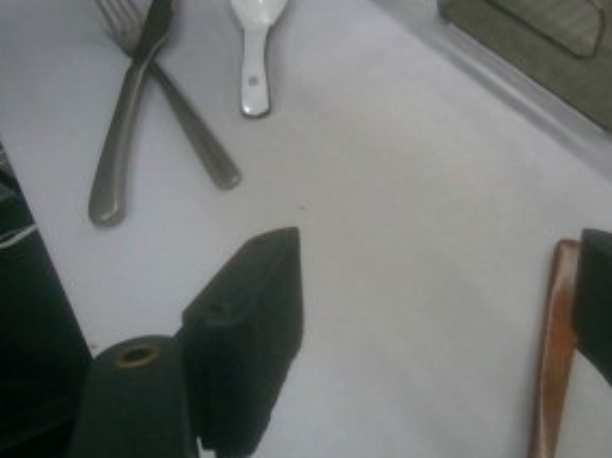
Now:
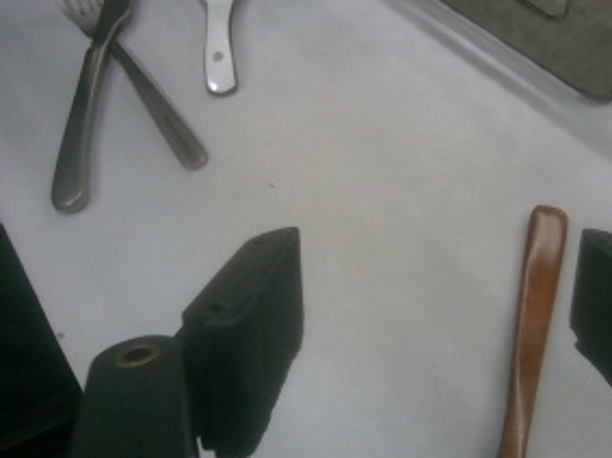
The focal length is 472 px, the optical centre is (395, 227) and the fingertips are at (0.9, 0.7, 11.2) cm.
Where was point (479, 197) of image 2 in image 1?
[503, 228]
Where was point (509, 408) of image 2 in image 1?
[533, 439]
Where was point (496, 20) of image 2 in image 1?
[523, 56]
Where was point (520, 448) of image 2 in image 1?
out of view
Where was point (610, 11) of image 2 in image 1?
out of view
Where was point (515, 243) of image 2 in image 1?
[539, 275]
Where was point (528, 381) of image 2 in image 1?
[552, 413]
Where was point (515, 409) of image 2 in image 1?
[539, 440]
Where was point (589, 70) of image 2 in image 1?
out of view
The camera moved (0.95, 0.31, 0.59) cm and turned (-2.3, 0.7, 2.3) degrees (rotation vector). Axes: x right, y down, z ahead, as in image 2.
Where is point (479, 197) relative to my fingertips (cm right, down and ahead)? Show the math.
Same point in image 1: (503, 228)
Lens distortion: small
Corrected for the turn = (503, 228) rotated by (2.3, -0.7, -2.3) degrees = (497, 205)
Parallax in x = 497 - 479 = 18 px
Pixels from centre = 497 - 395 = 102 px
Depth = (focal length * move right - pixels from centre * move ahead) / parallax = (472 * 0.95 - 102 * 0.59) / 18 = (448.4 - 60.18) / 18 = 388.22 / 18 = 21.6 cm
Right of the camera = (x - centre x) * depth / focal length = (479 - 395) * 21.6 / 472 = 3.8 cm
Down from the camera = (y - centre y) * depth / focal length = (197 - 227) * 21.6 / 472 = -1.4 cm
From the fingertips = (right, down, depth) - fingertips = (3.8, -1.4, 21.6) - (0.9, 0.7, 11.2) = (2.9, -2.1, 10.4) cm
If I closed now, would that point be between the fingertips? no
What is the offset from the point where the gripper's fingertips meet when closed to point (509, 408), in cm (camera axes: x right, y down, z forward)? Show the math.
Same point in image 1: (533, 439)
Lens distortion: small
Corrected for the turn = (533, 439) rotated by (2.3, -0.7, -2.3) degrees = (532, 410)
Parallax in x = 532 - 509 = 23 px
Pixels from centre = 532 - 395 = 137 px
Depth = (focal length * move right - pixels from centre * move ahead) / parallax = (472 * 0.95 - 137 * 0.59) / 23 = (448.4 - 80.83) / 23 = 367.57 / 23 = 16.0 cm
Right of the camera = (x - centre x) * depth / focal length = (509 - 395) * 16.0 / 472 = 3.9 cm
Down from the camera = (y - centre y) * depth / focal length = (408 - 227) * 16.0 / 472 = 6.1 cm
From the fingertips = (right, down, depth) - fingertips = (3.9, 6.1, 16.0) - (0.9, 0.7, 11.2) = (3.0, 5.4, 4.8) cm
If I closed now, would that point be between the fingertips? no
